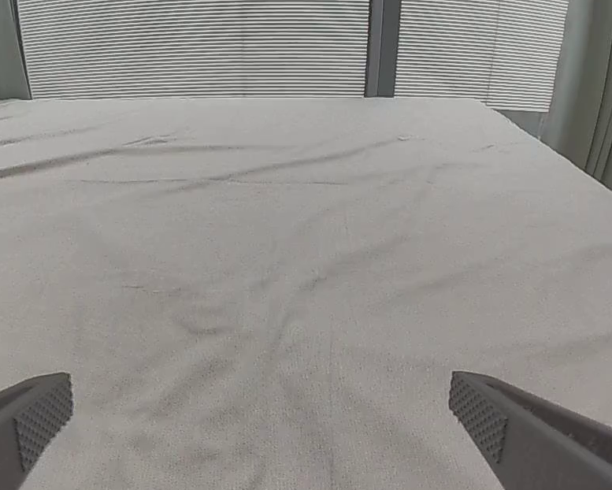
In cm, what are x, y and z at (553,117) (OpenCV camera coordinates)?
(95.7, -44.8, 139.0)

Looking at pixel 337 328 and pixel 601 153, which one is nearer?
pixel 337 328

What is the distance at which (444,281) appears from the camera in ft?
1.751

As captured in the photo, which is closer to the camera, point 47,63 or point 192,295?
point 192,295

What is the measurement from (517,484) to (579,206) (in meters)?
0.819

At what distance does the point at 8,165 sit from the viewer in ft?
2.490

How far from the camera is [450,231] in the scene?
639mm

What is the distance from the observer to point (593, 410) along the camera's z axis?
0.364 m

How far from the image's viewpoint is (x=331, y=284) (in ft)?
1.716

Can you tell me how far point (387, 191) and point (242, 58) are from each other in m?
0.920

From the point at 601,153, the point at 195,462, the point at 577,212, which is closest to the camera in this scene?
the point at 195,462

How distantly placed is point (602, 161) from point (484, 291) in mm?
1388

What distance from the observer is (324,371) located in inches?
16.13

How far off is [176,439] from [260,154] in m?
0.643

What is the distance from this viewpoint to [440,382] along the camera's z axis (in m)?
0.401

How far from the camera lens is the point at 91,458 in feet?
1.023

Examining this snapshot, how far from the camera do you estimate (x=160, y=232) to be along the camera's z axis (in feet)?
1.967

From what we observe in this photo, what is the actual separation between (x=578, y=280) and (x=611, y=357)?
0.491 feet

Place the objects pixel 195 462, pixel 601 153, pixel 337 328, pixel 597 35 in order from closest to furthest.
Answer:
pixel 195 462, pixel 337 328, pixel 597 35, pixel 601 153

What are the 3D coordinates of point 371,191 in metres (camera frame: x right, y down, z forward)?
(0.121, -0.097, 0.744)

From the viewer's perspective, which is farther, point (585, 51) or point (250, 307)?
point (585, 51)

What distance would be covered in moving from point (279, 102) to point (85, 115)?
1.989 ft

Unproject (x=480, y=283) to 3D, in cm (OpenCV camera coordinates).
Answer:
(23.2, 5.6, 53.1)
